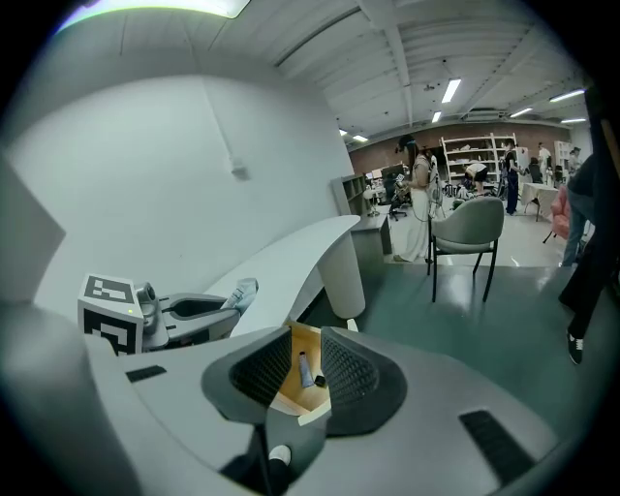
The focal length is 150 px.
- How far does the small tube at (x=305, y=369) sit from pixel (x=193, y=198)?
- around 92.9 centimeters
- How far away does the small tube at (x=305, y=369) sit from the point where this was shot?
- around 39.0 centimeters
- how far pixel (x=319, y=123) from pixel (x=320, y=283)
- around 190.7 centimeters
- is pixel (x=319, y=123) more distant from the lens than pixel (x=180, y=205)
Reply YES or NO.
- YES
- Which is further into the scene, pixel (x=369, y=249) or pixel (x=320, y=283)?
- pixel (x=369, y=249)
- Estimate the camera's range to pixel (x=264, y=219).
- around 98.3 centimeters
- Tell me the distance between pixel (x=369, y=249) and pixel (x=180, y=205).
- around 177.7 centimeters
- Estimate the distance that separates pixel (x=402, y=270) and pixel (x=264, y=219).
- around 138.7 centimeters
